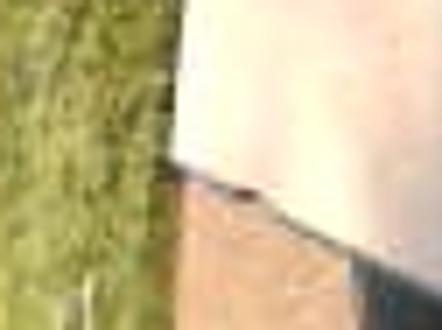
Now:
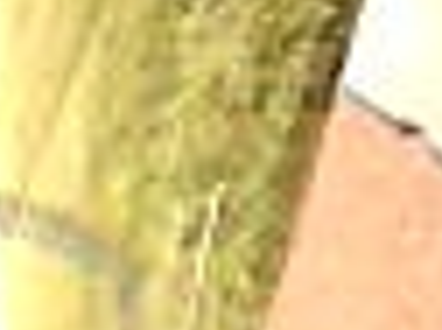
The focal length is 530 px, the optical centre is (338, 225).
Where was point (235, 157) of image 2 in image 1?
[99, 244]
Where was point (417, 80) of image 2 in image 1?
[245, 144]
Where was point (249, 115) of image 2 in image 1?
[105, 198]
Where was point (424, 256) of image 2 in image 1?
[308, 310]
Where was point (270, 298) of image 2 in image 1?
out of view
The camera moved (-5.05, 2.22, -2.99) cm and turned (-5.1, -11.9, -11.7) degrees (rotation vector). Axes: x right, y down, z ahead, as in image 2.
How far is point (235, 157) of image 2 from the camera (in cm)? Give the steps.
Same point in image 1: (99, 244)
Lens distortion: too large to triangulate
Estimated depth: about 199.9 cm
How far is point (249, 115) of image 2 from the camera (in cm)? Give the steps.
Same point in image 1: (105, 198)
Lens distortion: too large to triangulate
Estimated depth: about 189.1 cm
